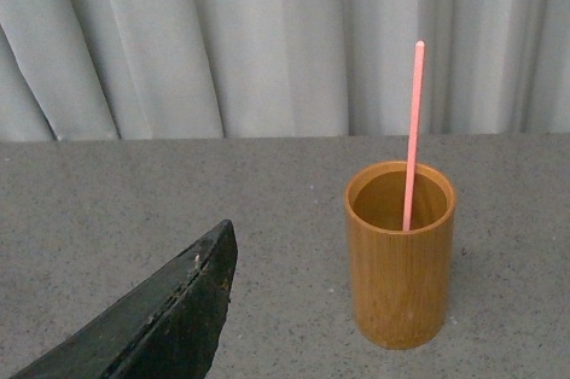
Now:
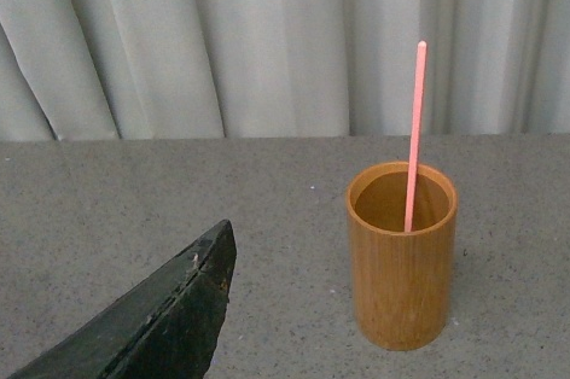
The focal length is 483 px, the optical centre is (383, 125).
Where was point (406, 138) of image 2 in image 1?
[404, 137]
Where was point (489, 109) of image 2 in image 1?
[488, 108]
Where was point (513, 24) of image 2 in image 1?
[512, 24]
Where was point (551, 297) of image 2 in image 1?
[549, 296]
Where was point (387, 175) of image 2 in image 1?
[385, 174]
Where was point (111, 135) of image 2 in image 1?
[111, 136]
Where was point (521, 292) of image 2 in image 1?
[519, 291]
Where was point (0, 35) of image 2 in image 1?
[0, 36]
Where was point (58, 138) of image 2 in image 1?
[58, 138]
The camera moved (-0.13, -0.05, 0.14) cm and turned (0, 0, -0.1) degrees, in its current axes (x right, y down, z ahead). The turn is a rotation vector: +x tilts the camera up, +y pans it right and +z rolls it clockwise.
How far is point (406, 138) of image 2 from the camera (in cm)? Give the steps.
Same point in image 1: (404, 137)
Lens distortion: small
Corrected for the turn = (404, 137) rotated by (0, 0, 0.1) degrees = (404, 137)
Disparity in x = 404 - 406 = -2 px, too small to triangulate
Depth by eye ~ 64.3 cm
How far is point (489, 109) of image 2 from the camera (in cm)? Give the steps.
Same point in image 1: (488, 108)
Lens distortion: small
Corrected for the turn = (488, 108) rotated by (0, 0, 0.1) degrees = (488, 108)
Disparity in x = 488 - 489 = -1 px, too small to triangulate
Depth by eye ~ 65.1 cm
